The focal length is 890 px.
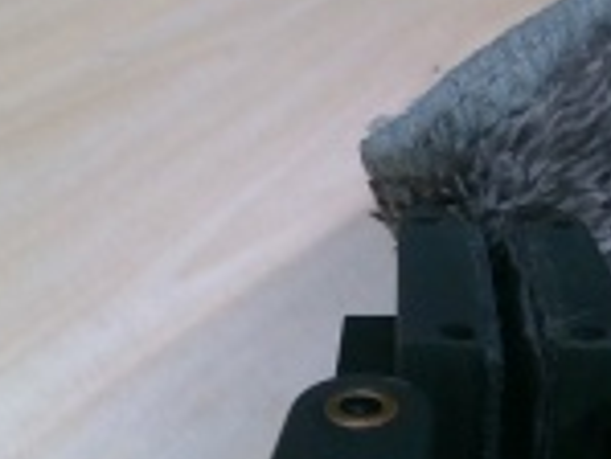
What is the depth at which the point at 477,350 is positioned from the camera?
79 mm

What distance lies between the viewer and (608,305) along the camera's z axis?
81 mm

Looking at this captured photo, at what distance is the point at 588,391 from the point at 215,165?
175 millimetres

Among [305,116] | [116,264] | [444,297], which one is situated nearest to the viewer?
[444,297]

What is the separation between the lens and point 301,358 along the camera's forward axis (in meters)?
0.209

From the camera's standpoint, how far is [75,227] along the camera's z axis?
0.232 m

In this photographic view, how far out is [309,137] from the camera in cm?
24.4

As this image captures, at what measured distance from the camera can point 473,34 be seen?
26.2 cm

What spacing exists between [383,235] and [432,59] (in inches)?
2.47

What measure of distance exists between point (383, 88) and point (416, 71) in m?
0.012

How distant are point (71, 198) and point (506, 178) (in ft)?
0.499

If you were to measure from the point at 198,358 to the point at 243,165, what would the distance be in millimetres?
56

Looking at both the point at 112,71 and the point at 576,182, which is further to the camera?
the point at 112,71

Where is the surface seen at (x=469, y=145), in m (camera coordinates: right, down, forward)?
(0.020, -0.010, 0.107)

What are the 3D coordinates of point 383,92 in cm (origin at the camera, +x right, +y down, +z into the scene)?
(2.3, -3.9, 25.1)

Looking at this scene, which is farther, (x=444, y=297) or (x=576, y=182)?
(x=576, y=182)

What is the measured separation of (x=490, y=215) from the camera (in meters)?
0.112

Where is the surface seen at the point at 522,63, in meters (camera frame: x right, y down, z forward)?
(0.026, -0.020, 0.106)

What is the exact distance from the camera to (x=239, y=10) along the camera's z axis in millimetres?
271

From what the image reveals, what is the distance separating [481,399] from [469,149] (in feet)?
0.127

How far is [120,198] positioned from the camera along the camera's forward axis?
0.774 ft

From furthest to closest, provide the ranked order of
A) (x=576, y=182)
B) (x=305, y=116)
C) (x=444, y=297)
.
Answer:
(x=305, y=116)
(x=576, y=182)
(x=444, y=297)

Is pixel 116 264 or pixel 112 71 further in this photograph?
pixel 112 71
